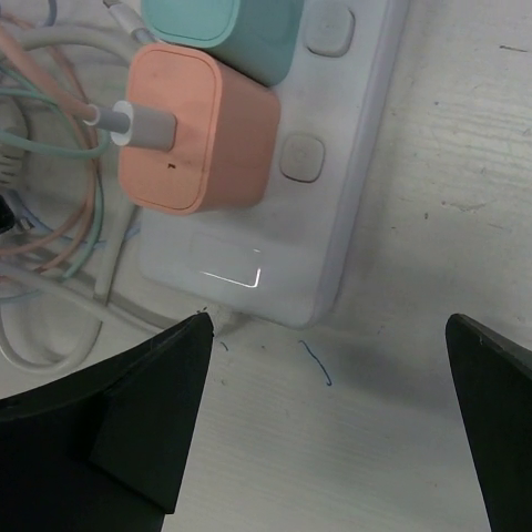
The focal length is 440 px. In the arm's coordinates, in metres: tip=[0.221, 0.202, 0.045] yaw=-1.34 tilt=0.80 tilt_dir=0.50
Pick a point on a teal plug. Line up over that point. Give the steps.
Teal plug: pixel (248, 33)
Where the gripper would land: (352, 305)
Error right in the picture ~ -0.015 m
Error up in the picture ~ 0.086 m
Picture right, in the arm's axes = (cos(yaw), sin(yaw)) = (cos(-1.34), sin(-1.34)) = (0.229, -0.973)
Picture up, in the arm's axes = (-sin(yaw), cos(yaw)) = (0.973, 0.229)
Move = error right * picture right + error up * picture up = -0.015 * (0.229, -0.973) + 0.086 * (0.973, 0.229) = (0.080, 0.034) m
New position = tip + move = (0.221, 0.202) + (0.080, 0.034) = (0.301, 0.236) m
Length of the move = sqrt(0.080**2 + 0.034**2) = 0.087 m
Lined up to begin with (within 0.02 m)? 0.087 >= 0.02, so no
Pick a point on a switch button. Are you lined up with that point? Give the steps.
Switch button: pixel (331, 21)
Where the gripper would land: (352, 305)
Error right in the picture ~ 0.000 m
Error up in the picture ~ 0.101 m
Picture right, in the arm's axes = (cos(yaw), sin(yaw)) = (cos(-1.34), sin(-1.34)) = (0.229, -0.973)
Picture up, in the arm's axes = (-sin(yaw), cos(yaw)) = (0.973, 0.229)
Move = error right * picture right + error up * picture up = 0.000 * (0.229, -0.973) + 0.101 * (0.973, 0.229) = (0.098, 0.023) m
New position = tip + move = (0.221, 0.202) + (0.098, 0.023) = (0.319, 0.225) m
Length of the move = sqrt(0.098**2 + 0.023**2) = 0.101 m
Lined up (within 0.02 m)? 0.101 >= 0.02, so no
